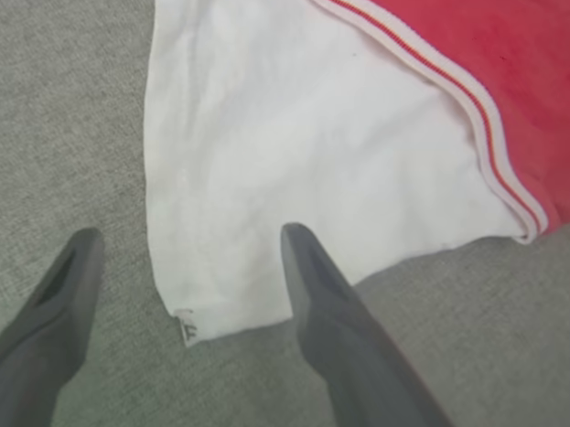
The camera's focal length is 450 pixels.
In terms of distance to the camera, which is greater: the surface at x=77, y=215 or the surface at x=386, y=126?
surface at x=386, y=126
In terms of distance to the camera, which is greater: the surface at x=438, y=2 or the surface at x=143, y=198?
surface at x=438, y=2
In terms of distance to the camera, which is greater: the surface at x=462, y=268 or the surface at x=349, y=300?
surface at x=462, y=268
